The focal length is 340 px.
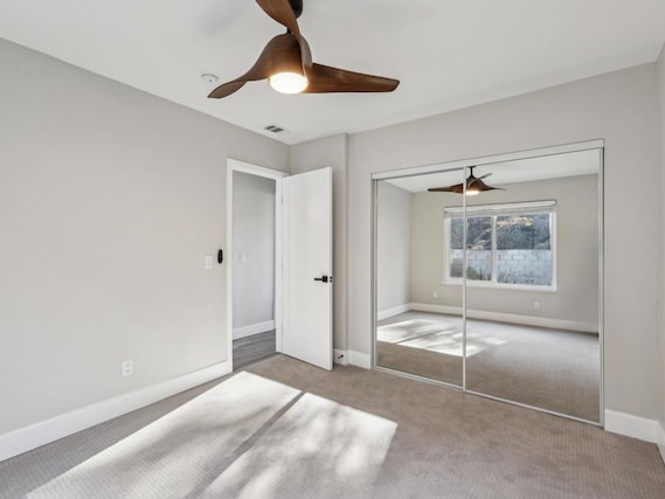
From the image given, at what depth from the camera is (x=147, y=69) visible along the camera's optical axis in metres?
2.42

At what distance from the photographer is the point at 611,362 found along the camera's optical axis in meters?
2.53

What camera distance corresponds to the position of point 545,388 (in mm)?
3095

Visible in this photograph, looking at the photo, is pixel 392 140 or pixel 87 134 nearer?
pixel 87 134

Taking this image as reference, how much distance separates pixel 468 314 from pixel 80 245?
3280 mm

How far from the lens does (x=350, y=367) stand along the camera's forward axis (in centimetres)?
373

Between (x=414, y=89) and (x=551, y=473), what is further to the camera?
(x=414, y=89)

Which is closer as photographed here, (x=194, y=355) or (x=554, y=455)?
(x=554, y=455)

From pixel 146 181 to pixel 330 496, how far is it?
103 inches

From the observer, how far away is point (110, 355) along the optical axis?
2.55 m

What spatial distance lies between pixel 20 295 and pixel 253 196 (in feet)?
11.0

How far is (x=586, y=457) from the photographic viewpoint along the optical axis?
2.20 metres

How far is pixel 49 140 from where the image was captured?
7.30 ft

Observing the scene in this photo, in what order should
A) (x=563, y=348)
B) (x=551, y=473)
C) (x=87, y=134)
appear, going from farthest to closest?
(x=563, y=348)
(x=87, y=134)
(x=551, y=473)

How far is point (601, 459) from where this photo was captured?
2178 millimetres

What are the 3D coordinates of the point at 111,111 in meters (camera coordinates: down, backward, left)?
(-1.06, -2.55, 1.70)

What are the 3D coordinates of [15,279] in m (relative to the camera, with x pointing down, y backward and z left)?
(0.19, -2.07, 2.01)

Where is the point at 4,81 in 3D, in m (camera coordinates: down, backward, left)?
(-1.05, -2.03, 2.05)

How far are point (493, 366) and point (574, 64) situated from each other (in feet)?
8.55

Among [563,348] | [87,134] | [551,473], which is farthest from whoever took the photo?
[563,348]

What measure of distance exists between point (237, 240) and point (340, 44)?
11.0 feet

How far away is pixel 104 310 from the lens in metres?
2.51

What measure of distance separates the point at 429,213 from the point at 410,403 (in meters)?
1.83
